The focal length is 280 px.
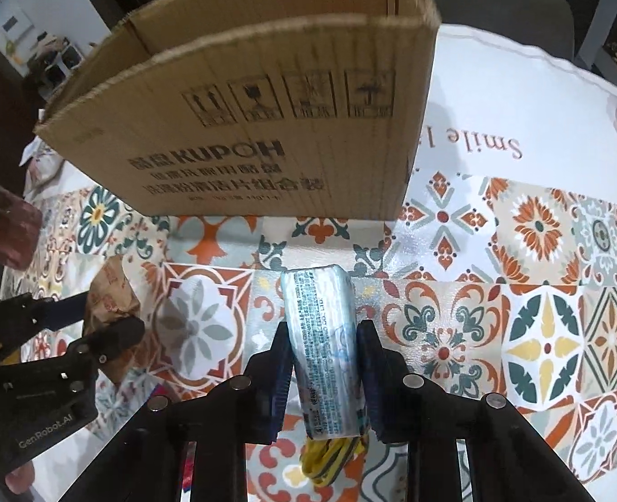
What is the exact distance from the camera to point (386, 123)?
0.327 feet

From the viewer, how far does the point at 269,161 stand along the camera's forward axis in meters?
0.137

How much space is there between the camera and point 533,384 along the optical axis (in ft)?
0.449

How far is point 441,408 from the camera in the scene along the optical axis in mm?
60

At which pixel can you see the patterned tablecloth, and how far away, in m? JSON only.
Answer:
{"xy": [546, 262], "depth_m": 0.162}

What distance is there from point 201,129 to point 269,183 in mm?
56

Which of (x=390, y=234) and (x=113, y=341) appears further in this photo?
(x=390, y=234)

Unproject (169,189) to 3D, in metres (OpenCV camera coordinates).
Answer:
(-0.099, -0.044, 0.178)

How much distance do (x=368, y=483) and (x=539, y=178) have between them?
0.290 metres

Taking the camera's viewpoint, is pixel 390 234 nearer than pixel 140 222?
Yes

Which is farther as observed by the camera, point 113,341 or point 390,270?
point 390,270

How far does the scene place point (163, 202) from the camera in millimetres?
203

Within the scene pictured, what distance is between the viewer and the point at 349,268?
19.2cm

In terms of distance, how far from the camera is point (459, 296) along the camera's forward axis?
17.1 cm

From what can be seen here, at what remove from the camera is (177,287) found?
0.213 meters

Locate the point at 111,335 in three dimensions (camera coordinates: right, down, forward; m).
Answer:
(-0.110, 0.046, 0.121)

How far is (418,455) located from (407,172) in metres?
0.124

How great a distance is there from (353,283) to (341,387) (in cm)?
9.6

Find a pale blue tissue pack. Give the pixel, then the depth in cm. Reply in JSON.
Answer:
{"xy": [322, 330], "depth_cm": 10.4}
